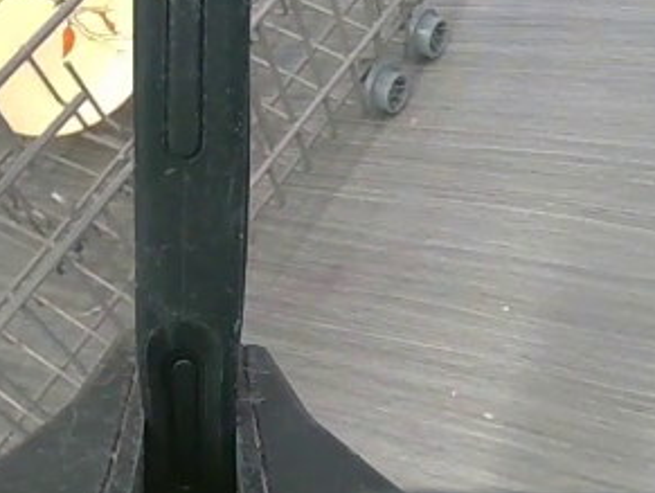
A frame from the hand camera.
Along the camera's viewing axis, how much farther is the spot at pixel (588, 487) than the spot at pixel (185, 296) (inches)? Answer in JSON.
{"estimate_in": 13.5}
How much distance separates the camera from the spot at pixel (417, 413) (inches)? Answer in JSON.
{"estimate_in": 18.7}
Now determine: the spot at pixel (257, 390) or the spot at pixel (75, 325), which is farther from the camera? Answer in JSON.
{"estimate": "spot at pixel (75, 325)"}
